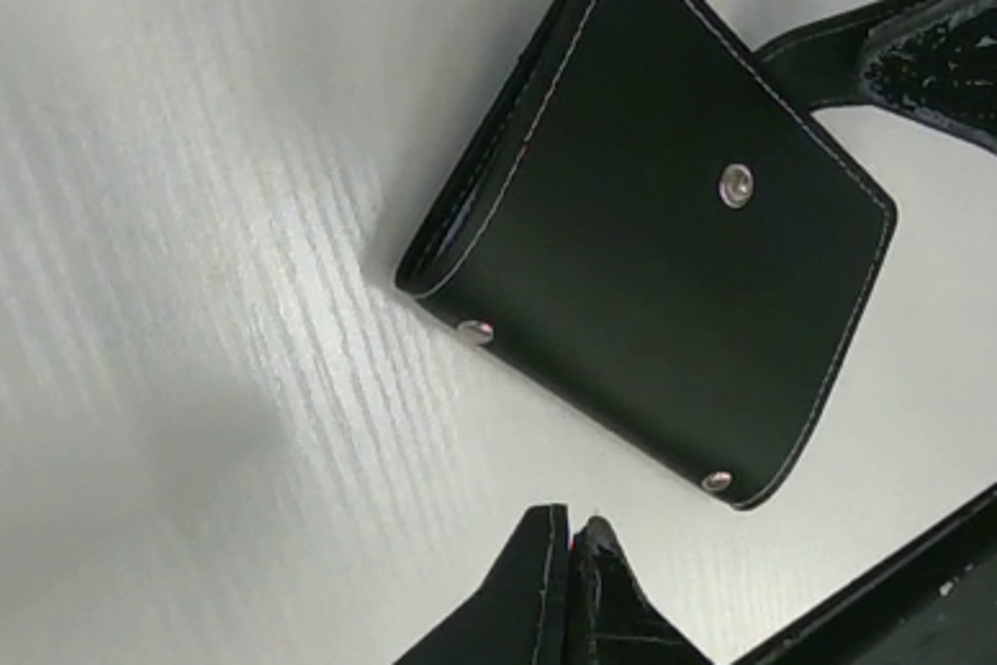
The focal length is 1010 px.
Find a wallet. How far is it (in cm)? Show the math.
Pixel: (651, 232)
Opposite edges: (567, 398), (770, 83)
Size in the image = √((770 − 567)² + (398 − 83)²) = 375 px
Physical size ≈ 7.7 cm
Distance from the camera = focal length × physical size / size in the image = 1010 × 7.7 / 375 = 20.7 cm
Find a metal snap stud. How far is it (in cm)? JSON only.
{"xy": [736, 186], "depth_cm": 20.5}
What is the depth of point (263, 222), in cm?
16.6
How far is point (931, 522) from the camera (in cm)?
30.4
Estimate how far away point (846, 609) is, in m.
0.287
